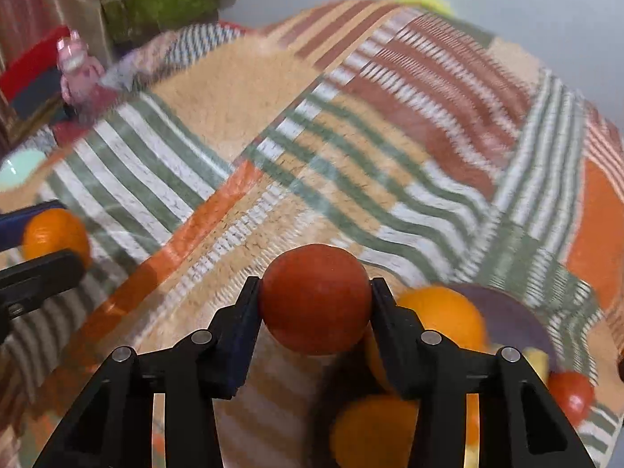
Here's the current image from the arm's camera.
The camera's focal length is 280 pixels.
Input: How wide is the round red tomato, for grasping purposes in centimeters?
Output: roughly 4.3 centimetres
